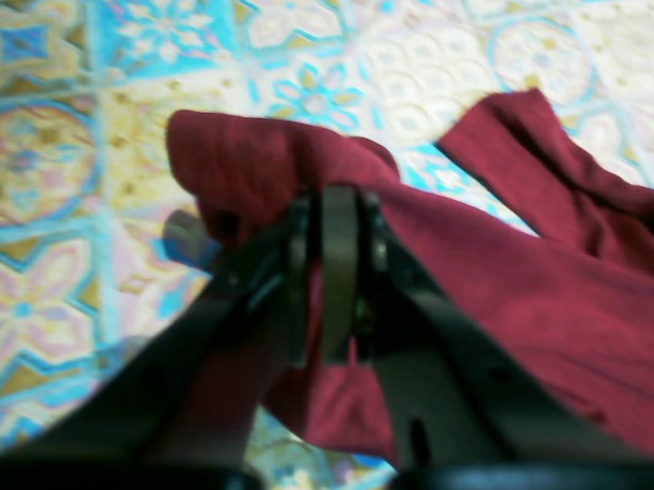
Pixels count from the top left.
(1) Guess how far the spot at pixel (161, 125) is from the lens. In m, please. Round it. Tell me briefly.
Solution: Roughly 0.27 meters from the viewpoint.
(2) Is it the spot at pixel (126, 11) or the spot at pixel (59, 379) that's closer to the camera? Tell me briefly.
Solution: The spot at pixel (59, 379), I think.
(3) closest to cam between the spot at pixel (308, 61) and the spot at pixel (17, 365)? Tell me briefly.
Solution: The spot at pixel (17, 365) is in front.
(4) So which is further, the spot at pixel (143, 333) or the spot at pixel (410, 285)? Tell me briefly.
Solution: the spot at pixel (143, 333)
